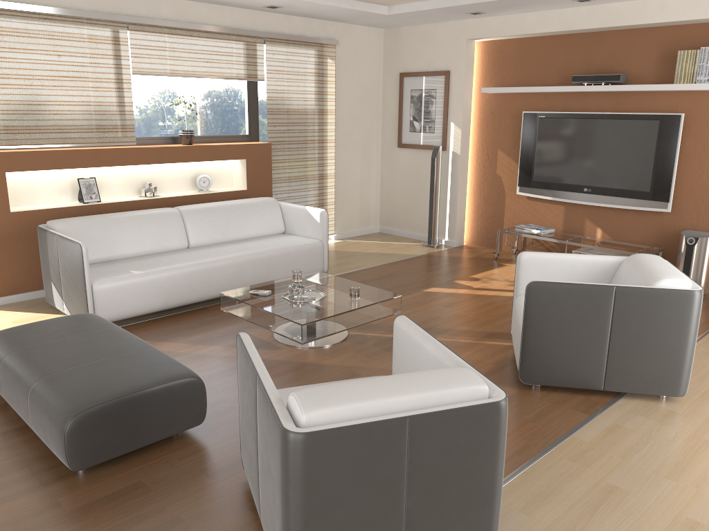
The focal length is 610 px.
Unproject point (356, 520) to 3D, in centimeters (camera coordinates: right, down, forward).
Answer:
(1, 78, 187)

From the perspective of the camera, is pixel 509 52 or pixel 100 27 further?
pixel 509 52

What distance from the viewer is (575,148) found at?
6.15 m

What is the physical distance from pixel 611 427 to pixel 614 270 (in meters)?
1.19

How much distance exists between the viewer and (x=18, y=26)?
4.73 metres

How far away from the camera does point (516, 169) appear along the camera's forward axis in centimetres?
676

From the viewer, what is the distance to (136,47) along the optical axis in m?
5.39

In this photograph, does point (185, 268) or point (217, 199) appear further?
point (217, 199)

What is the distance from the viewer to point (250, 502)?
2.49 metres

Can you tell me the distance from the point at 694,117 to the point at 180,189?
4.82m

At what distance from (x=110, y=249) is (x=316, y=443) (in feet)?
11.9

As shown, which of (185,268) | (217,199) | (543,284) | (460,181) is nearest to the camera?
(543,284)

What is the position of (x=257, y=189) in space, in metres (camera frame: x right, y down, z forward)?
(-1.02, -0.80, 6.48)

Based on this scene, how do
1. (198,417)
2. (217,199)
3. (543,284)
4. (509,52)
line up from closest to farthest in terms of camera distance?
(198,417) → (543,284) → (217,199) → (509,52)

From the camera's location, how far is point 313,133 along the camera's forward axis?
697 centimetres

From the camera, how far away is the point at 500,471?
2.02 m

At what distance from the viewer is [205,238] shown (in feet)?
17.8

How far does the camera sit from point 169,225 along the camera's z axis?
5201mm

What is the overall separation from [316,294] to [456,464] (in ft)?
7.97

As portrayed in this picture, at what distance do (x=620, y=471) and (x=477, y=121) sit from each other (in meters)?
5.00

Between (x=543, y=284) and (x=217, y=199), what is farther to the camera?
(x=217, y=199)

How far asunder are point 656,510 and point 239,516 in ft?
5.46

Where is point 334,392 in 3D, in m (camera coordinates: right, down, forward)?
(-0.06, 0.39, 1.89)
